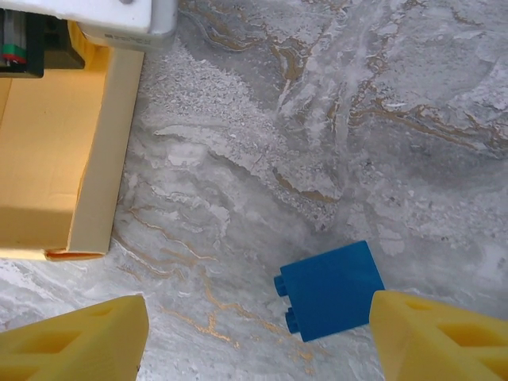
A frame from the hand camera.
(1) Is the box @ (x=66, y=119) at a smaller or larger distance from the camera than the blue block @ (x=330, y=287)? Say closer or farther.
Solution: farther
(2) Relative to the box @ (x=66, y=119), is the blue block @ (x=330, y=287) on the left or the right in the image?
Solution: right
(3) Compared to the box @ (x=66, y=119), is the blue block @ (x=330, y=287) down or up on screen?
Solution: down
